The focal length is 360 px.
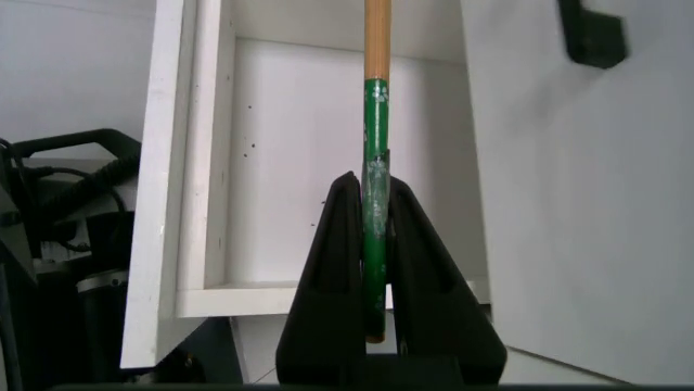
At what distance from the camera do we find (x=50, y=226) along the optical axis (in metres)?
0.507

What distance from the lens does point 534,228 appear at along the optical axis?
0.202 metres

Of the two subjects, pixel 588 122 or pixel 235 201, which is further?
pixel 235 201

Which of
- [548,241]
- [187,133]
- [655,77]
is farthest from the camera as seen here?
[187,133]

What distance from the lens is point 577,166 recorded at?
175mm

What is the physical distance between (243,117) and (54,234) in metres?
0.363

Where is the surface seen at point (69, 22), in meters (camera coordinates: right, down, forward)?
(-0.618, -0.391, 0.782)

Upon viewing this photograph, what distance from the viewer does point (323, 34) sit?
41.1cm

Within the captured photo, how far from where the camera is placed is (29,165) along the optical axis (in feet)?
1.675

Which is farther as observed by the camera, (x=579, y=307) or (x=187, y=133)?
(x=187, y=133)

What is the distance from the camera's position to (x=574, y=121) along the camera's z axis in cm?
17.7

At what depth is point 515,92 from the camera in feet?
0.721

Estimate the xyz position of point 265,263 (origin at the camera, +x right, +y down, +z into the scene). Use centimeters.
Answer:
(-8.3, 7.1, 36.9)

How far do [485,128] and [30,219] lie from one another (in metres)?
0.595

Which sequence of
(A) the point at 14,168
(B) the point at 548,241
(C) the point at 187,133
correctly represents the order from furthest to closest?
(A) the point at 14,168, (C) the point at 187,133, (B) the point at 548,241

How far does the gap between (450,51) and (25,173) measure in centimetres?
60.1

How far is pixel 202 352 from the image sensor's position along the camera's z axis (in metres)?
0.448

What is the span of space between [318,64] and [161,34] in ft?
0.706

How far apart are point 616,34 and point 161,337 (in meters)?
0.281

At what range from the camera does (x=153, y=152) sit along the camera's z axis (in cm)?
21.9

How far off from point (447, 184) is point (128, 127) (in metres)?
0.681

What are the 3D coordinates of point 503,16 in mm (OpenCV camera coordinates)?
(106, -119, 232)

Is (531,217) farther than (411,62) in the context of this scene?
No
